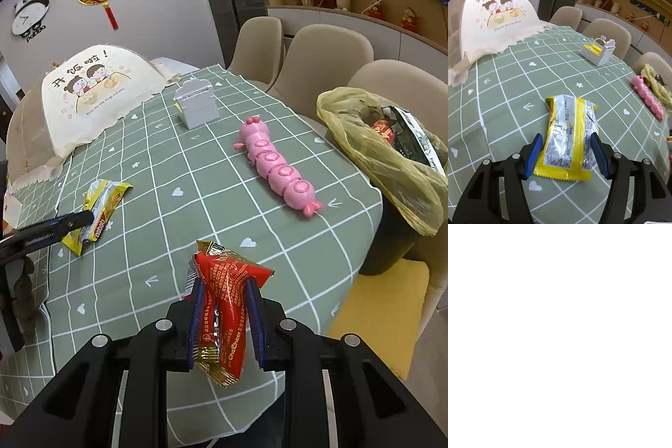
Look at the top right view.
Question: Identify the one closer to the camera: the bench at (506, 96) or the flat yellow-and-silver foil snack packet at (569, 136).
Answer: the flat yellow-and-silver foil snack packet

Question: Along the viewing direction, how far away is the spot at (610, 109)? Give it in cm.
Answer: 17.7 centimeters

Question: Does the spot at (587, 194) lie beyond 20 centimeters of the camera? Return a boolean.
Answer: false

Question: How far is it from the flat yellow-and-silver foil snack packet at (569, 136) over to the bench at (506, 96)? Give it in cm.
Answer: 11.3 centimeters

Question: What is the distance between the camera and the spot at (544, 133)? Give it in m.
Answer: 0.136 meters

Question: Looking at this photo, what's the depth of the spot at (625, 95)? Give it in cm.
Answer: 20.9 centimeters

